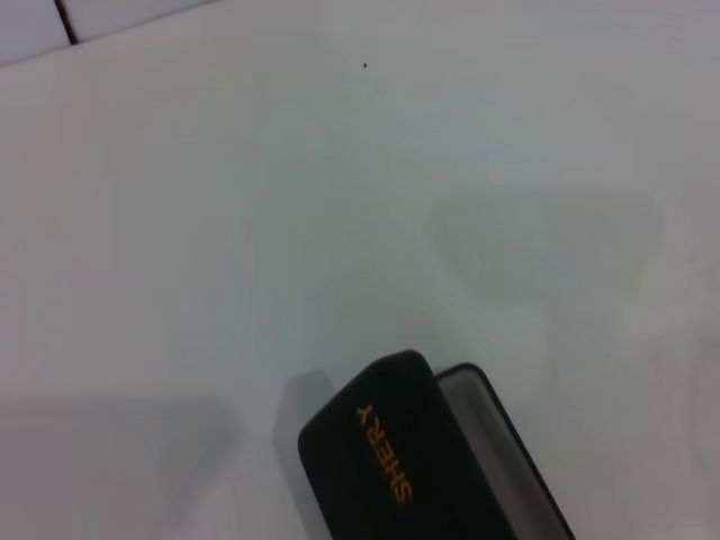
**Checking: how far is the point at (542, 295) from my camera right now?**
12.2 inches

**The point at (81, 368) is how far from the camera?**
10.9 inches

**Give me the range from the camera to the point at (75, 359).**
10.9 inches

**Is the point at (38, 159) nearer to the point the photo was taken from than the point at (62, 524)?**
no

